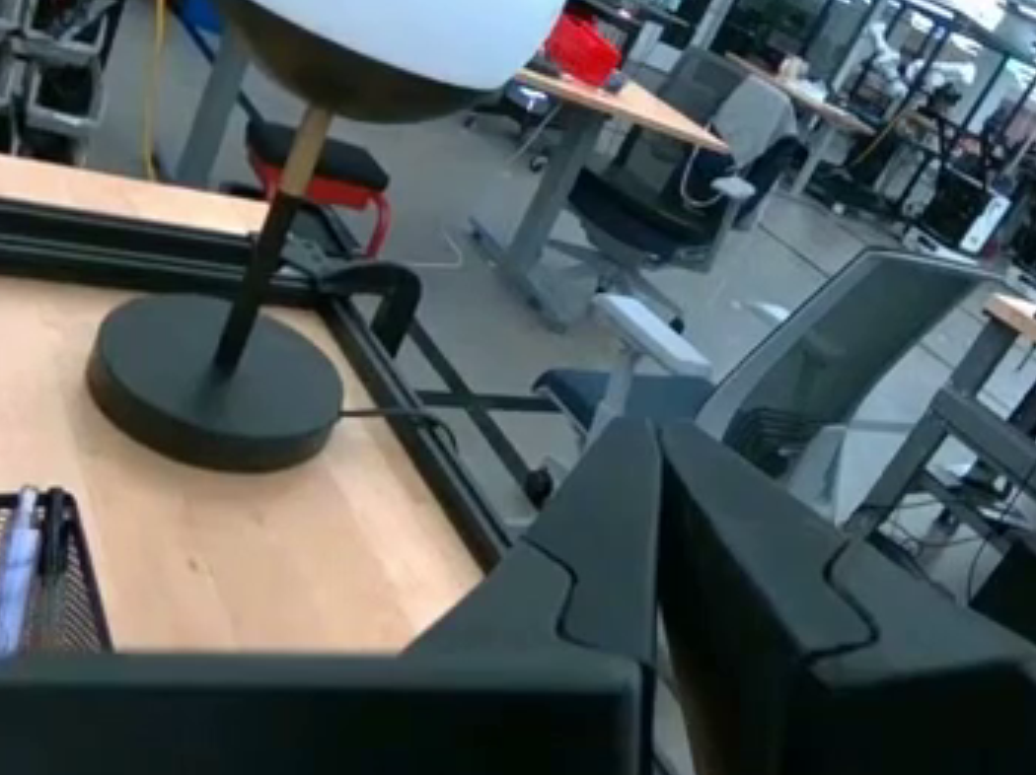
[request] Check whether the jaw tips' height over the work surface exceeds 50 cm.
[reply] No
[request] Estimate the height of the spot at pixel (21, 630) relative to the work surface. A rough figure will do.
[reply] About 8 cm
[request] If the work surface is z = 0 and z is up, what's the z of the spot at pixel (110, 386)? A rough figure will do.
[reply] About 2 cm
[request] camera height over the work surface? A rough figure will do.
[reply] About 37 cm
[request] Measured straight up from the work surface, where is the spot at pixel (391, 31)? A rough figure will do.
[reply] About 27 cm
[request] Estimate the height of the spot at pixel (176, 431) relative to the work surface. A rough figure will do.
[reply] About 2 cm
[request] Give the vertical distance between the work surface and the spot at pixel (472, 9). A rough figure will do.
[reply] About 29 cm
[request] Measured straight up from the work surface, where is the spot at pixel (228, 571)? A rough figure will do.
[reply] About 0 cm
